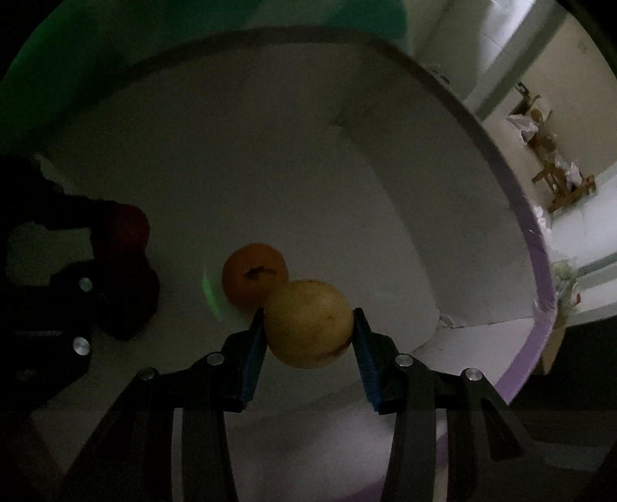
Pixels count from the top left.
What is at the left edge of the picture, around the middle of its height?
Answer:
It is a dark mechanical device with shiny round screws, which looks like part of another gripper.
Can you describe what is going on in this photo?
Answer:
A black gripper is holding a round, yellowish object that looks like a fruit over a pale, box-like container with a purple rim. A round orange object is just behind it, and more dark mechanical parts reach in from the left. Part of a room with pale walls and some clutter shows at the upper right.
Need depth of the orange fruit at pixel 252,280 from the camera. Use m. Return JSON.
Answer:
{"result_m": 0.159}
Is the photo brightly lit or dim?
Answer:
Dim, with dark shadows
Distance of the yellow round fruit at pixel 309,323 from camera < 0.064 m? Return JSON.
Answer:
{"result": false}
